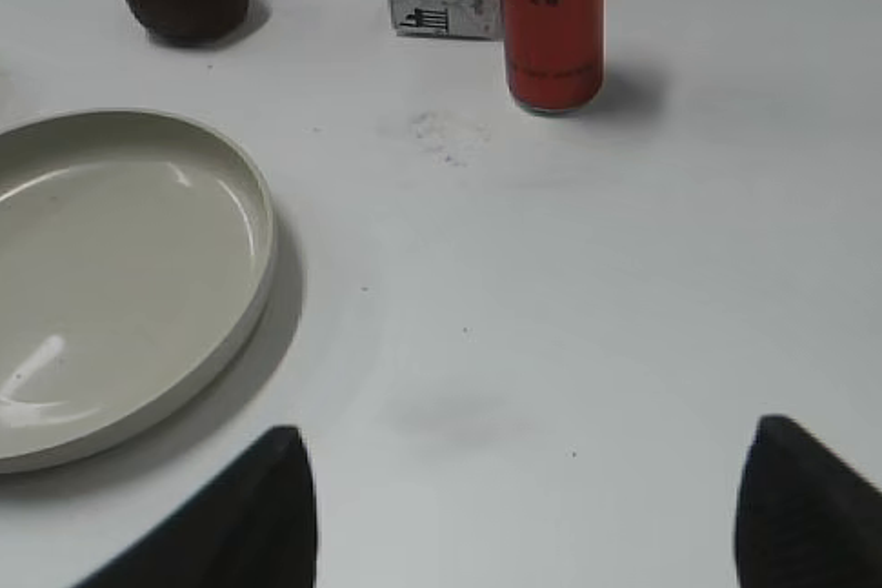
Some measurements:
The fingertips would come level with the plate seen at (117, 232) after a forward move of 13.2 inches.
The lateral correction needed for the plate is to the left.
